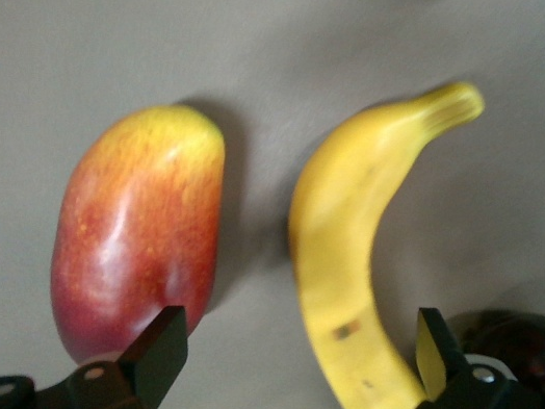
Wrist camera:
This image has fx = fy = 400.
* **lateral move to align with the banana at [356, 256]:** Right: 2.2 cm
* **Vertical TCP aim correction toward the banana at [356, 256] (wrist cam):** Up
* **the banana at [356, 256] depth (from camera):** 16.4 cm
